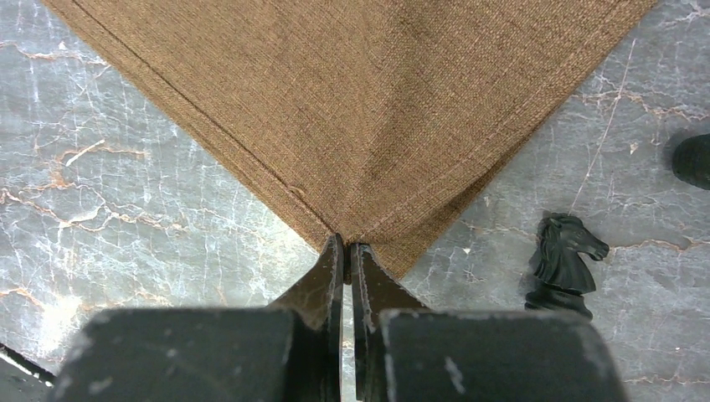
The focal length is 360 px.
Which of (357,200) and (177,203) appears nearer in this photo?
(357,200)

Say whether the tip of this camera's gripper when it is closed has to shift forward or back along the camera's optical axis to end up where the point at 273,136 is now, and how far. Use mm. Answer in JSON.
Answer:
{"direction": "forward", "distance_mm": 22}

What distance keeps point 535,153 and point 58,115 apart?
10.08 inches

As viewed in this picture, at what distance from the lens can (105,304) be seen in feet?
0.73

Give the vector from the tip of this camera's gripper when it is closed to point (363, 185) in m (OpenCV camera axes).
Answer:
(0.006, -0.024, 0.013)

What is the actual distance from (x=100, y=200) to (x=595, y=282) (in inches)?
10.24

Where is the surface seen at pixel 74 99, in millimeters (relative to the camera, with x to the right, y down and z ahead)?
(-159, -59, 204)

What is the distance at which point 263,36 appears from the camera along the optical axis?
0.17 metres

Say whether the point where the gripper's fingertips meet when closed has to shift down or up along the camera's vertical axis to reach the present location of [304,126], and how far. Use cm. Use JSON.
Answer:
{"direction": "up", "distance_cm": 5.2}

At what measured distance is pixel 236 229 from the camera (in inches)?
7.51

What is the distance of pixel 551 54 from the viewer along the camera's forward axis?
0.462 ft

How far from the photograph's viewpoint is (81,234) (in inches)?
8.60

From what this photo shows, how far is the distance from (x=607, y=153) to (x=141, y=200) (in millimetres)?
230

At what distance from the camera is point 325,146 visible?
16.7 cm

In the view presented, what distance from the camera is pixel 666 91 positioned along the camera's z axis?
135 millimetres

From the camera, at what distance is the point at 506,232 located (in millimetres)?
157

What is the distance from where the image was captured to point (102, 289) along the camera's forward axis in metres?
0.22

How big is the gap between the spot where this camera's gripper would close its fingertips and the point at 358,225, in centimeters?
1.5

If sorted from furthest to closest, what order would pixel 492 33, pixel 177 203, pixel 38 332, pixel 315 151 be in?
pixel 38 332 > pixel 177 203 > pixel 315 151 > pixel 492 33

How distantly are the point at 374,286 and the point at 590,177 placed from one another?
0.361ft

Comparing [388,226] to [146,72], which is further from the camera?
[146,72]

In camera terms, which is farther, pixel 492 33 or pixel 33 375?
pixel 33 375

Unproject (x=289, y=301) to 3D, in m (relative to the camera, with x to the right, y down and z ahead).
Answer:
(-0.015, 0.023, 0.083)

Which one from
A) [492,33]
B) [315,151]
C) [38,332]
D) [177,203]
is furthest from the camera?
[38,332]

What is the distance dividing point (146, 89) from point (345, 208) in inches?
4.75

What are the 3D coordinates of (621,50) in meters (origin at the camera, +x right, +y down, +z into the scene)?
(0.102, -0.058, 0.136)

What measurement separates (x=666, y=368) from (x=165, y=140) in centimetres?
25.6
